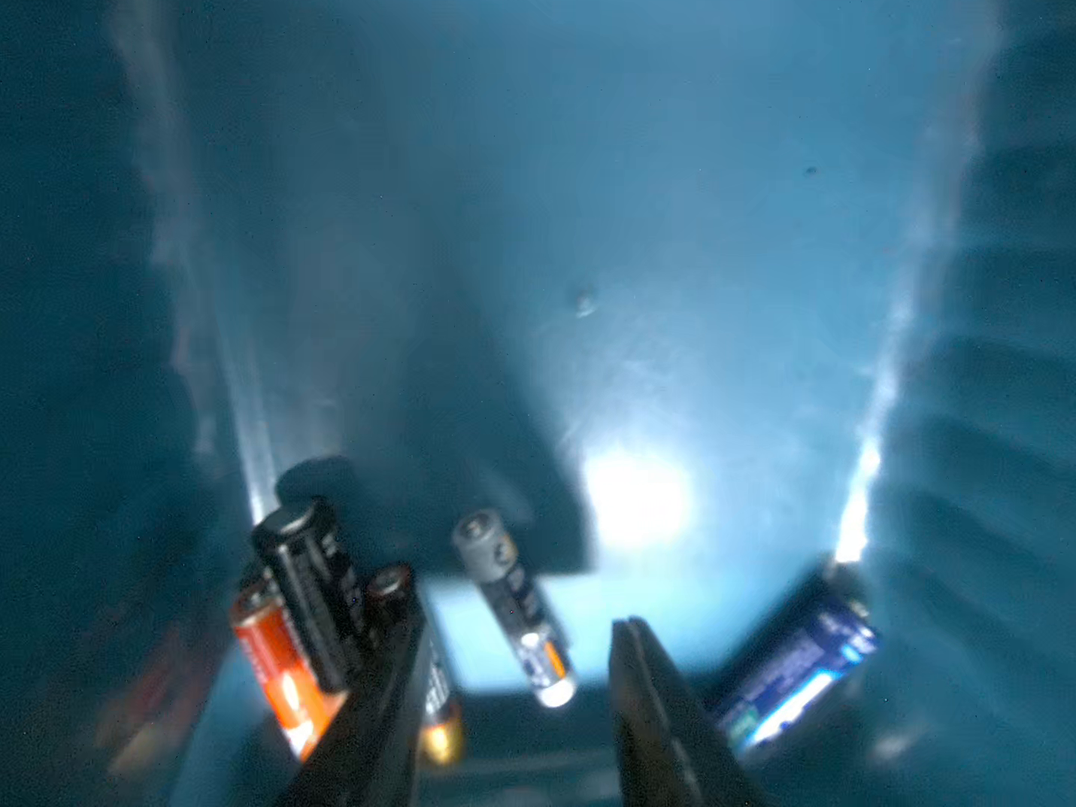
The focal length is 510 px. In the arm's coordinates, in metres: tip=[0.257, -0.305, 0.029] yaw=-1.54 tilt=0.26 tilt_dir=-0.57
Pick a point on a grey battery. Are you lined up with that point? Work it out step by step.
Grey battery: pixel (518, 600)
Spot straight below the gripper: (531, 612)
Error right in the picture ≈ -0.002 m
Error up in the picture ≈ 0.003 m
Picture right, in the arm's axes = (cos(yaw), sin(yaw)) = (cos(-1.54), sin(-1.54)) = (0.031, -1.000)
Picture up, in the arm's axes = (-sin(yaw), cos(yaw)) = (1.000, 0.031)
Move = error right × picture right + error up × picture up = -0.002 × (0.031, -1.000) + 0.003 × (1.000, 0.031) = (0.003, 0.002) m
Goal = tip + move = (0.257, -0.305) + (0.003, 0.002) = (0.260, -0.303) m
Distance to move = √(0.003² + 0.002²) = 0.004 m
Lined up (within 0.02 m)? 0.004 < 0.02, so yes
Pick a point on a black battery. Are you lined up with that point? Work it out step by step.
Black battery: pixel (308, 593)
Spot straight below the gripper: (531, 612)
Error right in the picture ≈ -0.041 m
Error up in the picture ≈ 0.012 m
Picture right, in the arm's axes = (cos(yaw), sin(yaw)) = (cos(-1.54), sin(-1.54)) = (0.031, -1.000)
Picture up, in the arm's axes = (-sin(yaw), cos(yaw)) = (1.000, 0.031)
Move = error right × picture right + error up × picture up = -0.041 × (0.031, -1.000) + 0.012 × (1.000, 0.031) = (0.011, 0.041) m
Goal = tip + move = (0.257, -0.305) + (0.011, 0.041) = (0.268, -0.264) m
Distance to move = √(0.011² + 0.041²) = 0.042 m
Lined up (within 0.02 m)? 0.042 ≥ 0.02, so no
